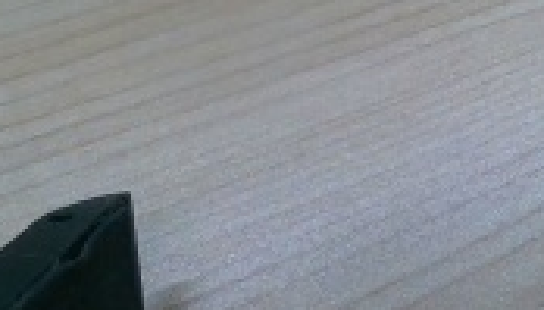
### Does point 326,292 lie farther from the camera than point 379,54? Yes or no?
No.

### How far into the scene is point 411,89, counting from the camera?
0.122 meters.

### What's the z-distance of point 342,104 from the camera?
0.122 meters.

### Point 326,292 from point 242,292, distance?
0.013 meters.

### Point 242,292 is how far from the camera?
0.105 meters.

